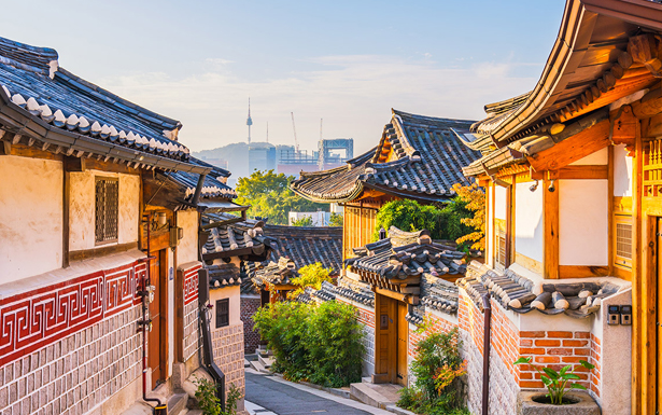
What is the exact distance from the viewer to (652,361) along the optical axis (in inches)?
222

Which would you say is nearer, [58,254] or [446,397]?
[58,254]

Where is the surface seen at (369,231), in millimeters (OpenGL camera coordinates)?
(1304, -794, -21875)

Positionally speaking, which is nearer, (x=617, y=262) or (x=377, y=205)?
(x=617, y=262)

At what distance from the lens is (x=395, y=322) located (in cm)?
1669

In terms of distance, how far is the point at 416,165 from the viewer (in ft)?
71.4

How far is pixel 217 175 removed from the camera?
571 inches

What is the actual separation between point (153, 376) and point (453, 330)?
18.0 feet

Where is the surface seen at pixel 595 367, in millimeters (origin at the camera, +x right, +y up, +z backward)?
(2543, -1529, -6241)

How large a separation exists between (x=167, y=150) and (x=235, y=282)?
8095 mm

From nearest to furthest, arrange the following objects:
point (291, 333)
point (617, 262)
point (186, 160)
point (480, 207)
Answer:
1. point (617, 262)
2. point (186, 160)
3. point (480, 207)
4. point (291, 333)

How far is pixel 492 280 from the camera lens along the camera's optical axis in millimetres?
8352

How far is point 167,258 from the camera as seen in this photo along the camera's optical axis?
37.4 feet

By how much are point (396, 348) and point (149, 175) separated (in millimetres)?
9181

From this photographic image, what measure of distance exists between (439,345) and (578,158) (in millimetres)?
6516

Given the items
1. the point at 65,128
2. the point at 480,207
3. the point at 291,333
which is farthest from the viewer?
the point at 291,333

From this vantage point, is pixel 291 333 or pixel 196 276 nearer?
pixel 196 276

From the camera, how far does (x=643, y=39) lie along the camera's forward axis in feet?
13.2

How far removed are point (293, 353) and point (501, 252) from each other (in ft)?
38.8

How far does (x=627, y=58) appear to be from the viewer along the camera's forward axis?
4.26 m

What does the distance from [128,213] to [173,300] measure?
318 cm

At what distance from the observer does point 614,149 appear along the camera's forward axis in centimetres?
655

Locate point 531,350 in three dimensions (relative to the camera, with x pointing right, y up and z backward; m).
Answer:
(2.07, -1.48, -6.72)
